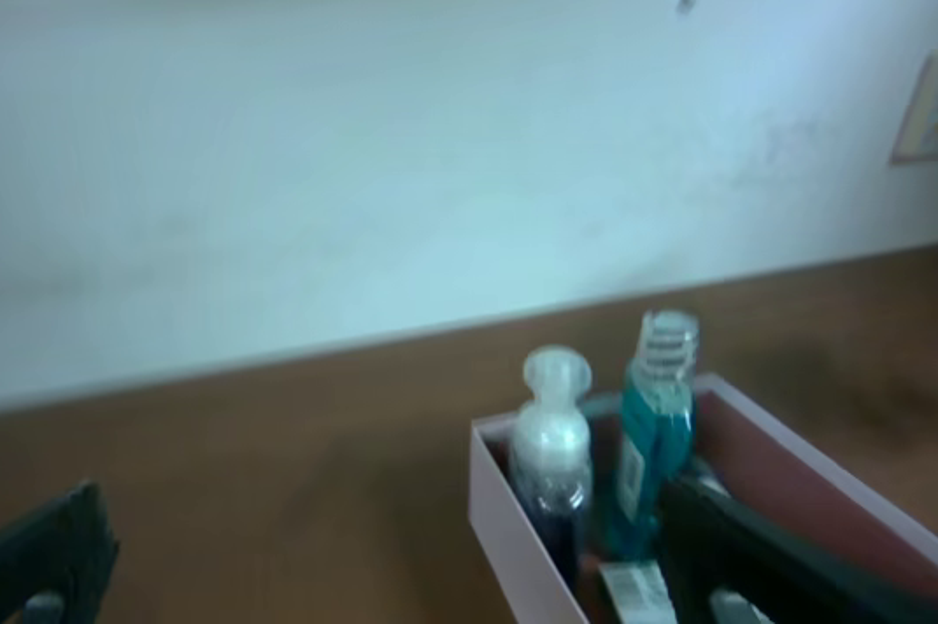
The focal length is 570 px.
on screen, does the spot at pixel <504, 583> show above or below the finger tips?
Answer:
below
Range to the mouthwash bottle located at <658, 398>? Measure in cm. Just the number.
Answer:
33.6
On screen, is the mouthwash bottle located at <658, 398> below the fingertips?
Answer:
no
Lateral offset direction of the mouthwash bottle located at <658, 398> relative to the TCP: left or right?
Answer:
right
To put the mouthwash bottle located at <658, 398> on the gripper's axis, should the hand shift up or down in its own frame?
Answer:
down
